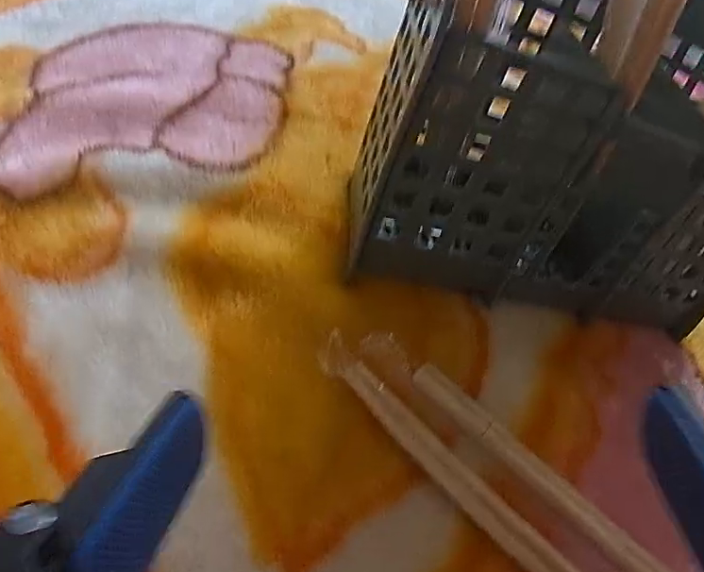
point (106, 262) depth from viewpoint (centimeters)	19
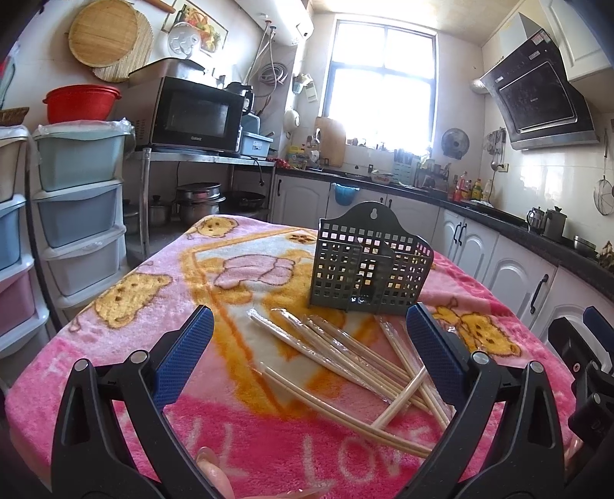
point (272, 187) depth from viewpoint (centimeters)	170
